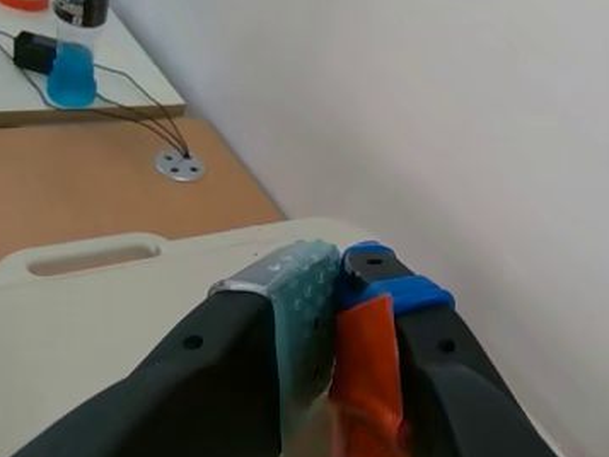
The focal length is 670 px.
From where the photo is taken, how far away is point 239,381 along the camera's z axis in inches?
3.74

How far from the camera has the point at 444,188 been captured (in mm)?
771

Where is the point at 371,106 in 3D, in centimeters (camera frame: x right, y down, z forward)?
(8.5, -15.3, 84.4)

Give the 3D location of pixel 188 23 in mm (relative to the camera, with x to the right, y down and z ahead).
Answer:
(-186, -337, 1146)

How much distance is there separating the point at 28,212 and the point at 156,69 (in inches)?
16.37

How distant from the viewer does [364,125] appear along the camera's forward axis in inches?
33.90

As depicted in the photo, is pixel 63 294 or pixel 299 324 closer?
pixel 299 324

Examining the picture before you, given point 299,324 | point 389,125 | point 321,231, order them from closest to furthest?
point 299,324 < point 321,231 < point 389,125

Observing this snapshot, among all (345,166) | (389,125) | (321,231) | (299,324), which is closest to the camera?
(299,324)

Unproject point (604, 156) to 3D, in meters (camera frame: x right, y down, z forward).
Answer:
(0.284, -0.070, 0.604)

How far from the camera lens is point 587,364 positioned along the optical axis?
655mm

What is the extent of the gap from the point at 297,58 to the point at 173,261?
18.08 inches

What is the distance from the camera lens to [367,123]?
855 mm

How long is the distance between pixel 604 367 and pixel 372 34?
47.2cm

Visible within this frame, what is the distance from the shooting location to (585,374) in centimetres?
65.9

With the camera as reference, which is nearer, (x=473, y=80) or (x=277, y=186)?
(x=473, y=80)

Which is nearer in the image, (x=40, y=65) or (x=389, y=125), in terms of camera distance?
(x=389, y=125)

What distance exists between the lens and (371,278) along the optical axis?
0.113 m

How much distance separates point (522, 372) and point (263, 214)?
1.521 ft

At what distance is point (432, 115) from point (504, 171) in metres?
0.117

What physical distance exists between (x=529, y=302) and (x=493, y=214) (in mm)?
105

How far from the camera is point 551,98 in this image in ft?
2.100

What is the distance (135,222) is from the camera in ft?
3.057
